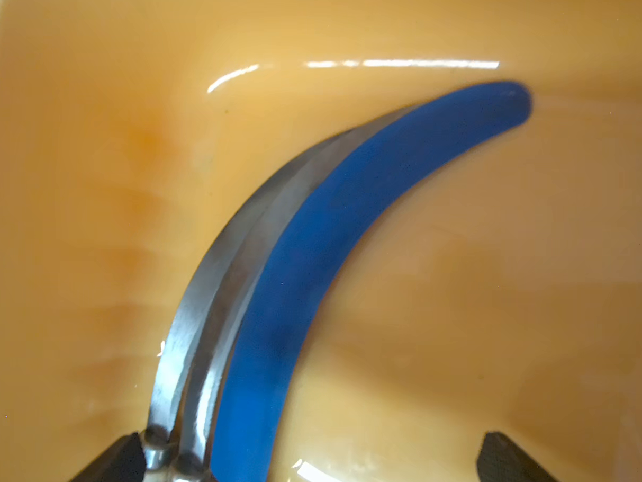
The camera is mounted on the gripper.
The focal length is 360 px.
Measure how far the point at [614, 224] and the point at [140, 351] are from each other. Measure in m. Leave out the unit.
0.182
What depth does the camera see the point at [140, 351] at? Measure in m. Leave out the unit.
0.160
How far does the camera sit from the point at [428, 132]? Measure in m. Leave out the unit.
0.112
